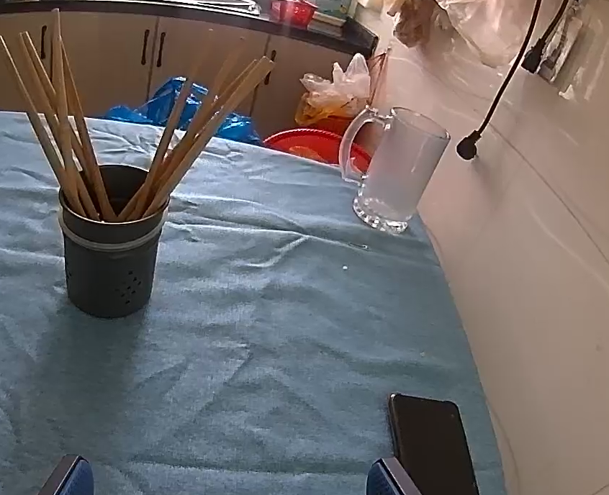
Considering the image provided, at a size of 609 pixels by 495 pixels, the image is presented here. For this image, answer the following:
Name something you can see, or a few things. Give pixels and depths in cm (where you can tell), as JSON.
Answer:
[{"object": "glass mug", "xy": [397, 177]}, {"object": "black phone", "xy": [435, 452], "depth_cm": 32.4}]

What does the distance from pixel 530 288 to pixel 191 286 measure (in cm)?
45.0

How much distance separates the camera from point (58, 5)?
1178 millimetres

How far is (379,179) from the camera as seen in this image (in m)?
0.563

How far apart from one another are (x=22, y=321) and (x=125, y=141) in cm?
34.0

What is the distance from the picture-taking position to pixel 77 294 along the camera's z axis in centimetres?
31.6

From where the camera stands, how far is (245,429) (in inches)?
11.62

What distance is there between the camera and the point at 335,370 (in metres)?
0.368

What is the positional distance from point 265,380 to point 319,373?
50mm

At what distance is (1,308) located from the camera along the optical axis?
29.9 cm

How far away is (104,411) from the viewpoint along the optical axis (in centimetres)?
26.6

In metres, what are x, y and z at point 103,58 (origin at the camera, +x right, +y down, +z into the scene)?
(-0.649, -0.693, 1.327)

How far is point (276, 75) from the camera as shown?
144.4cm

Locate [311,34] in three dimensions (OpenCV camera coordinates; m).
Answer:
(0.049, -0.721, 1.371)

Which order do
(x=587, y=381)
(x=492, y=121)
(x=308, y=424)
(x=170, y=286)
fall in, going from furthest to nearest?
(x=492, y=121) > (x=587, y=381) > (x=170, y=286) > (x=308, y=424)

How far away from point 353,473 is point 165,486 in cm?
13.8

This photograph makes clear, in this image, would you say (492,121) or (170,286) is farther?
(492,121)
